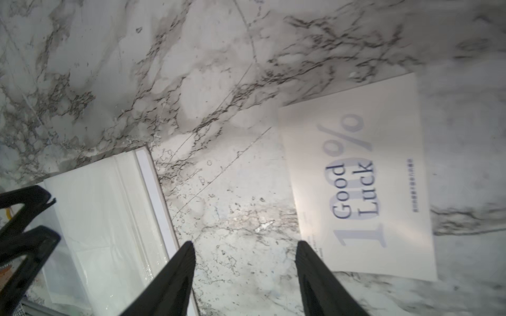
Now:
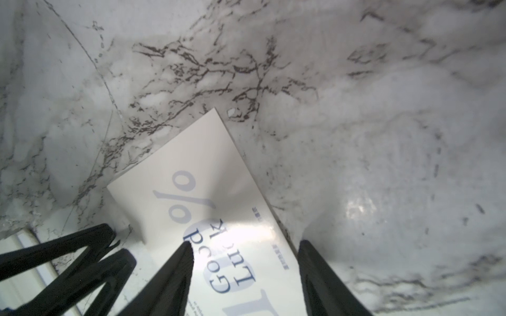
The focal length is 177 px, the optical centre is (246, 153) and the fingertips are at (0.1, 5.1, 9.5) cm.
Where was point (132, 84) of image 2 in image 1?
[275, 45]
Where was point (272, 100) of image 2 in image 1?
[388, 69]
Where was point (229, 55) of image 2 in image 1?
[362, 33]
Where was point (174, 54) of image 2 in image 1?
[317, 27]
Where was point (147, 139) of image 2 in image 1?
[275, 87]
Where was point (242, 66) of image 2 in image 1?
[370, 42]
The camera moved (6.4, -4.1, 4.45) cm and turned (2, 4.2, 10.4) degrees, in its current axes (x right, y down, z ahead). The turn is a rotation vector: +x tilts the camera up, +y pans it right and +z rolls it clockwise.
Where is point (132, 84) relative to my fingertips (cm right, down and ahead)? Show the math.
Same point in image 1: (275, 45)
Lens distortion: small
With the camera's turn undone = (275, 45) rotated by (-2, -4.2, -10.4) degrees = (243, 52)
Shift in x = 243 - 132 = 111 px
Pixels from centre = 243 - 246 = -3 px
Depth = (focal length * move right - pixels from centre * move ahead) / shift = (177 * 6.4 - (-3) * 4.45) / 111 = (1132.8 - (-13.35)) / 111 = 1146.15 / 111 = 10.3 cm
Right of the camera ≈ -6.6 cm
Down from the camera ≈ -3.7 cm
From the fingertips = (right, down, depth) - fingertips = (-6.6, -3.7, 10.3) - (0.1, 5.1, 9.5) = (-6.7, -8.8, 0.8) cm
Would closing now pinch that exact spot? no
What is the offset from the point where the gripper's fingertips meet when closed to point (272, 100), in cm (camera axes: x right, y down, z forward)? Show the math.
Same point in image 1: (388, 69)
Lens distortion: small
With the camera's turn undone = (388, 69) rotated by (-2, -4.2, -10.4) degrees = (350, 59)
Shift in x = 350 - 272 = 78 px
Pixels from centre = 350 - 246 = 104 px
Depth = (focal length * move right - pixels from centre * move ahead) / shift = (177 * 6.4 - 104 * 4.45) / 78 = (1132.8 - 462.8) / 78 = 670 / 78 = 8.6 cm
Right of the camera ≈ 1.2 cm
Down from the camera ≈ -2.4 cm
From the fingertips = (right, down, depth) - fingertips = (1.2, -2.4, 8.6) - (0.1, 5.1, 9.5) = (1.1, -7.5, -0.9) cm
Would closing now pinch that exact spot? no
